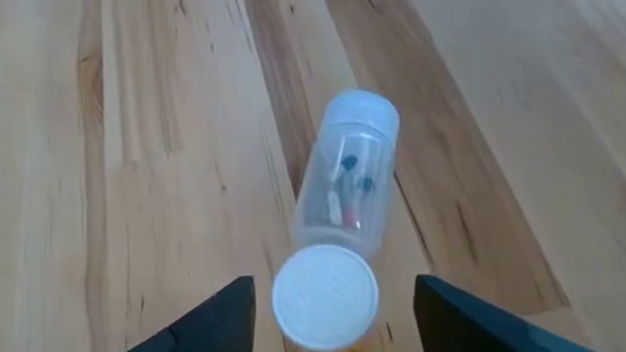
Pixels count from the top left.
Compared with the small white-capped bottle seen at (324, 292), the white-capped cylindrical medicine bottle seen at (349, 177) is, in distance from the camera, farther.
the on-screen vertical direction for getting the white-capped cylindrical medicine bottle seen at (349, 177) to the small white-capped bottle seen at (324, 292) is down
